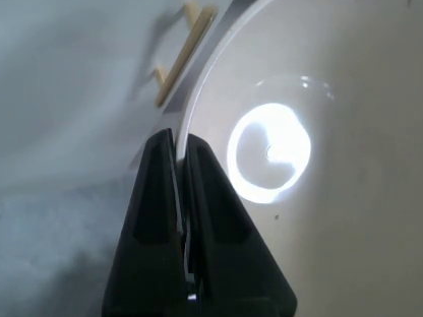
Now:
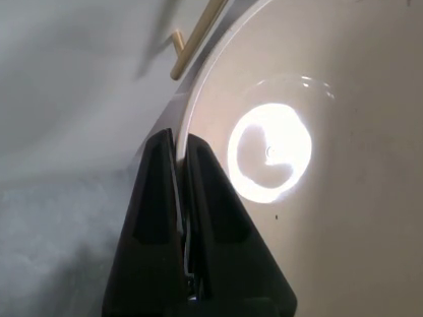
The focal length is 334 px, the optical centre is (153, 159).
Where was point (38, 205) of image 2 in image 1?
[38, 213]
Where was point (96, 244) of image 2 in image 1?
[93, 250]
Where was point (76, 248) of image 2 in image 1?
[75, 253]
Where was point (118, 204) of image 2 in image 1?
[115, 211]
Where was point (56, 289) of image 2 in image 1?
[55, 293]
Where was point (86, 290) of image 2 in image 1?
[85, 294]
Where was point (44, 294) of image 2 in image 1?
[44, 298]
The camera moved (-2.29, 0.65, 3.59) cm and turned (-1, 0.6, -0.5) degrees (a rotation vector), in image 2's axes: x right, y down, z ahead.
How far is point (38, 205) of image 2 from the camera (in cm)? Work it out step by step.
Match in image 1: (38, 213)
Lens distortion: small
Corrected for the turn = (38, 213) rotated by (1, -0.6, 0.5) degrees = (34, 206)
Shift in x = 34 - 38 = -4 px, too small to triangulate
Depth ≈ 79.5 cm
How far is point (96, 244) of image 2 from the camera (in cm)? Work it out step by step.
Match in image 1: (93, 250)
Lens distortion: small
Corrected for the turn = (93, 250) rotated by (1, -0.6, 0.5) degrees = (89, 243)
Shift in x = 89 - 96 = -7 px, too small to triangulate
Depth ≈ 81.1 cm
